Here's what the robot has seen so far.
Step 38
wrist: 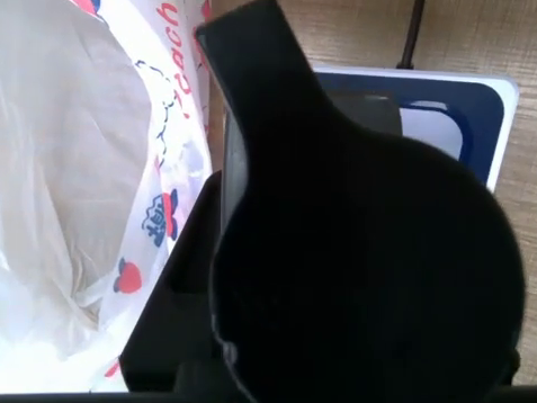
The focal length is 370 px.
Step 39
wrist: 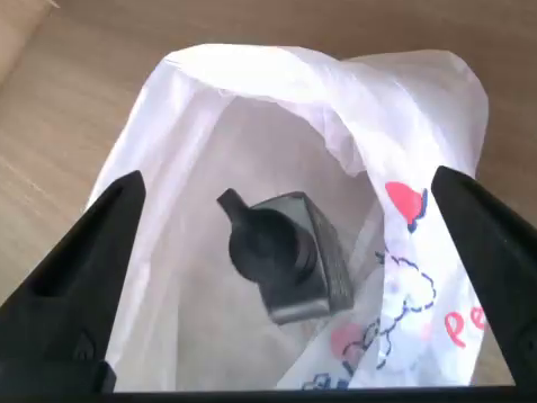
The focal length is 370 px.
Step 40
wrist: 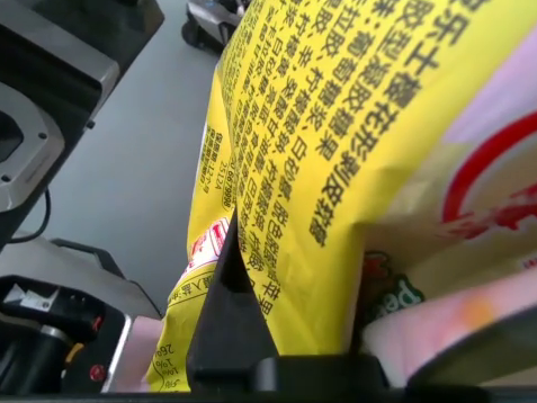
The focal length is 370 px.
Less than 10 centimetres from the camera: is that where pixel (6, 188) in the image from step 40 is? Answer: No.
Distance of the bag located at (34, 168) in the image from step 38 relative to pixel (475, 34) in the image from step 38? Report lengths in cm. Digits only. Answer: 33.9
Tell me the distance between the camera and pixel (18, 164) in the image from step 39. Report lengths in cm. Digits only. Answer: 39.2
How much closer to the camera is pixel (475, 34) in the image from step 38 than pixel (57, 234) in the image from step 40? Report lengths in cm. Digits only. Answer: 89.6
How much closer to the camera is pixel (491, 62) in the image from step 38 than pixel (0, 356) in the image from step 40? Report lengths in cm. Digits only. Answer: 56.0
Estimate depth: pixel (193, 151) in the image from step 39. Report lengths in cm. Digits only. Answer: 25.6
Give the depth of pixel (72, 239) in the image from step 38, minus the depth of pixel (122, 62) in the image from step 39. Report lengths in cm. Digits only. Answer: -8.4
